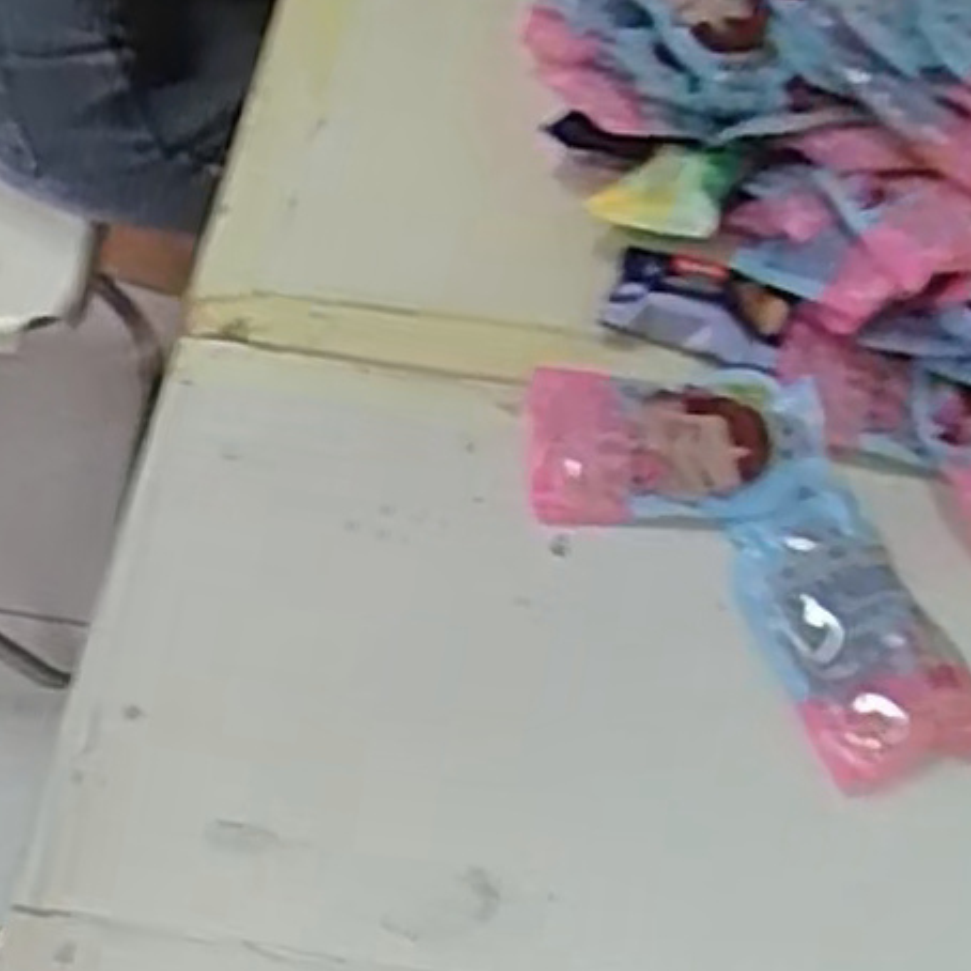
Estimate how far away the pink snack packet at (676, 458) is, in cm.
42.8
